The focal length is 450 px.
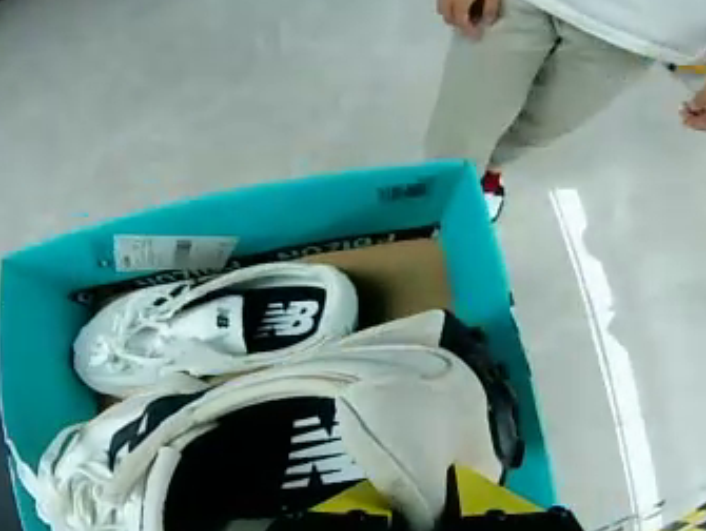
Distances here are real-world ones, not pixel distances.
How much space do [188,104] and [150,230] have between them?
53.50 inches

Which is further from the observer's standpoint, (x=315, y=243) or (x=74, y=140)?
(x=74, y=140)

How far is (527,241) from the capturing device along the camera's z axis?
4.233 feet

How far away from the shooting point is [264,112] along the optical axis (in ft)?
4.746

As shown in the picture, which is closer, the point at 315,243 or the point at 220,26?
the point at 315,243

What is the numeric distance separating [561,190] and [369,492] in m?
1.442

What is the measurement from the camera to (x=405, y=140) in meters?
1.386

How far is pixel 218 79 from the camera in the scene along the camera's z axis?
1510 mm

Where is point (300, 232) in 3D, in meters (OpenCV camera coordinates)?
(-0.045, -0.028, 0.381)

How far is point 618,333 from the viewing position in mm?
1179

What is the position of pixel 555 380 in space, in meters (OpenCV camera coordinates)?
(0.575, 0.326, 1.153)

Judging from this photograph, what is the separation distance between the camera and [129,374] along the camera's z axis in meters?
0.346

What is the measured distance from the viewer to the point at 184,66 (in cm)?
154.7

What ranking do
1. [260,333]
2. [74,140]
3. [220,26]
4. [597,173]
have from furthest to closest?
[220,26] → [74,140] → [597,173] → [260,333]

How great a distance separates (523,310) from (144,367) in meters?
1.114

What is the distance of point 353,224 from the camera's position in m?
0.385

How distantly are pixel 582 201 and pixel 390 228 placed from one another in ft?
3.860

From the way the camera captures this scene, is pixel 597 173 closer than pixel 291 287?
No

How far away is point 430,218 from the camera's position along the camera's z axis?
39.9cm

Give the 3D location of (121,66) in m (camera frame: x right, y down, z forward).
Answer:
(-1.016, -0.855, 1.586)

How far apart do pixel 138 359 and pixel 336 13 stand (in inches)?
65.53

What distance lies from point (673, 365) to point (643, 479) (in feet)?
1.262

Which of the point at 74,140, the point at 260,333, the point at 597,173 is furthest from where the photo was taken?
the point at 74,140
